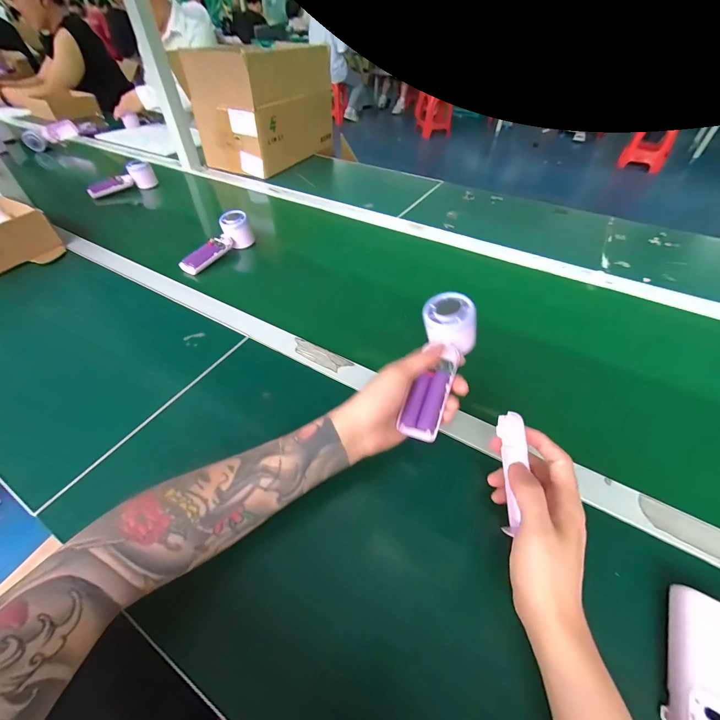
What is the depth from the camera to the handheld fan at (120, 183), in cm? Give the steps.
Opposite edges: (86, 189), (156, 177)
Actual size parallel to the image plane ≈ 18.8 cm
Size in the image = sqrt((156 - 86)^2 + (189 - 177)^2) = 71 px
Focal length ≈ 330 px
Distance = focal length * actual size / size in the image = 330 * 18.8 / 71 = 87.4 cm
